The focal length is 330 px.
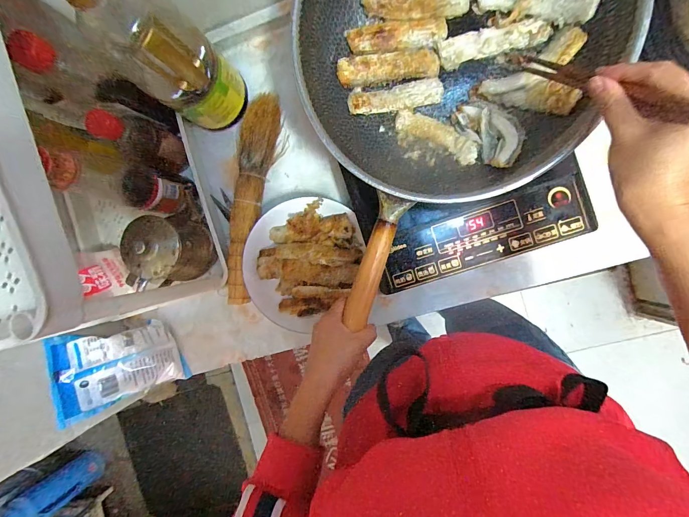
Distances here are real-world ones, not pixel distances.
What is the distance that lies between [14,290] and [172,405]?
156.0cm

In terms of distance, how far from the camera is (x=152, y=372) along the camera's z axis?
505 millimetres

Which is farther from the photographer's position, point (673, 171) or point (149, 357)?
point (149, 357)

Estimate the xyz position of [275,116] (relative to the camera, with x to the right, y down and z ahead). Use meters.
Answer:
(-0.100, -0.204, 0.481)

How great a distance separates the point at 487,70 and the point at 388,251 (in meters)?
0.245

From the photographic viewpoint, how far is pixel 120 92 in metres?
0.432

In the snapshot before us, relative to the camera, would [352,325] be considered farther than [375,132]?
No

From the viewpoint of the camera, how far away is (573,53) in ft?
1.151

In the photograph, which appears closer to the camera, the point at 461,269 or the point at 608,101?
the point at 608,101

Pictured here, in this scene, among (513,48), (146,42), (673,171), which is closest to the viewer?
(673,171)

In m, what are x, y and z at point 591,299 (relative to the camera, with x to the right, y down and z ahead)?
(0.814, 0.134, 1.100)

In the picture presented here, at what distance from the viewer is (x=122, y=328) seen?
55.4cm

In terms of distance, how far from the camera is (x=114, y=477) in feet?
4.639

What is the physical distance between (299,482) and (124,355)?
0.348 meters

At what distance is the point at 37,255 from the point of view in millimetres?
242

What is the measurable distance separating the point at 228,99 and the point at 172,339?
38.1cm

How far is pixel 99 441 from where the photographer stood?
1396 millimetres

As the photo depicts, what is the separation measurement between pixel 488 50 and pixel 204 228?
1.410ft

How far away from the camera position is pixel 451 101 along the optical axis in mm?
412

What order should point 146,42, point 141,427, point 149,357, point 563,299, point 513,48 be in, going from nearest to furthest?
point 146,42
point 513,48
point 149,357
point 563,299
point 141,427

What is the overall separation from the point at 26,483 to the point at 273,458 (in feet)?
5.037

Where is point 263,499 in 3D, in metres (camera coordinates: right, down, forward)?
(-0.071, 0.212, 0.294)

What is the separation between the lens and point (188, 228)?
18.15 inches
